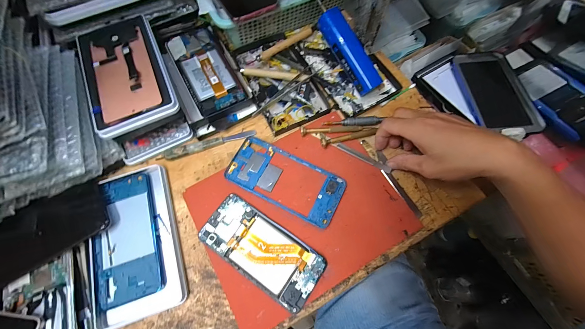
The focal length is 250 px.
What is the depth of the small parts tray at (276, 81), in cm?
39.8
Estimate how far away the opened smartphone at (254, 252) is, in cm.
30.5
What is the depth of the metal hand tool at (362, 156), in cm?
35.2
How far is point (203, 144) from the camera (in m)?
0.355
